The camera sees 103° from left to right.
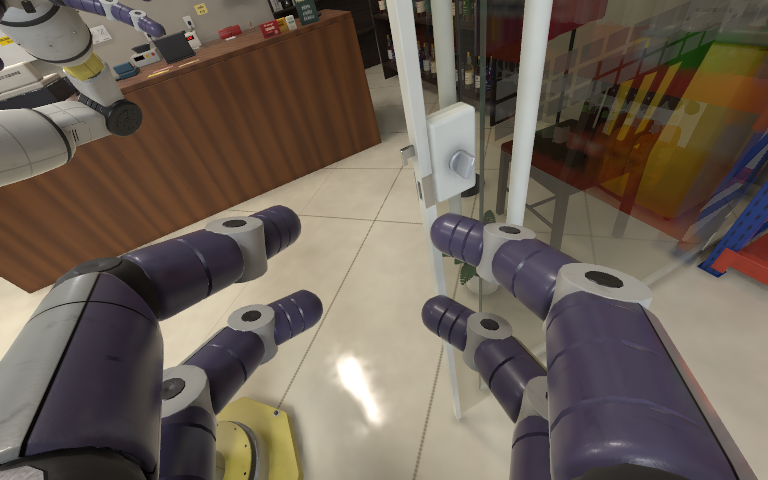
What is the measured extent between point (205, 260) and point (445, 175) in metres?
0.34

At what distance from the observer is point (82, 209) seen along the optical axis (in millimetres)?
2148

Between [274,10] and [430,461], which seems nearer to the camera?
[430,461]

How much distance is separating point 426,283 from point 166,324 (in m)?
1.53

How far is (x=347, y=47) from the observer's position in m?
2.28

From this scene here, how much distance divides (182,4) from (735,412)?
5324mm

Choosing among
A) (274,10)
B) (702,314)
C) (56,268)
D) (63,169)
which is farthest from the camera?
(274,10)

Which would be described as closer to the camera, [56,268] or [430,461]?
[430,461]

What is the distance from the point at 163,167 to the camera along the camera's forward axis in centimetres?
221.3

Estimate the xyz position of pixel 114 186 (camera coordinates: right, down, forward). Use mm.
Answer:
(-1890, -375, 2152)

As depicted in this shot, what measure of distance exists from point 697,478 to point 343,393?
1.41 meters

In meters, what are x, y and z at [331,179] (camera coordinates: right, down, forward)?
(-0.440, -0.507, 2.570)

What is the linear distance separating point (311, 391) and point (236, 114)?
1.95m

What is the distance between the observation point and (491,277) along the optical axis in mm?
158

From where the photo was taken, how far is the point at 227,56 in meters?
2.02

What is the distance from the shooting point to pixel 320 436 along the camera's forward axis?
3.930 feet

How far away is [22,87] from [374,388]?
270.1cm

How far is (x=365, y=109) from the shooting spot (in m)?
2.60

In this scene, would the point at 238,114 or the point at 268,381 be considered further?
the point at 238,114

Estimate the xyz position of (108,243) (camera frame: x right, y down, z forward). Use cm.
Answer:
(-210.3, 2.7, 234.3)

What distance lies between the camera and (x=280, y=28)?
2.14 metres

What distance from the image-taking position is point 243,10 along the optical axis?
3.73 metres

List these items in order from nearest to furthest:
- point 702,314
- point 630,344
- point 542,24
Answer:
point 630,344 → point 542,24 → point 702,314
